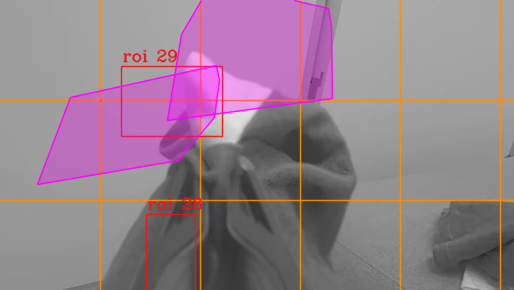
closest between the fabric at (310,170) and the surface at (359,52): The fabric at (310,170).
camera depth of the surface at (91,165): 728 millimeters.
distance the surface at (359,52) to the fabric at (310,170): 954 millimeters.
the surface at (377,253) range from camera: 580 millimeters.
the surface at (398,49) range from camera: 1082 millimeters.
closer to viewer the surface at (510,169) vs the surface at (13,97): The surface at (13,97).
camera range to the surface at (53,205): 711 millimeters.
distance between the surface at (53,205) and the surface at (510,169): 941 millimeters.
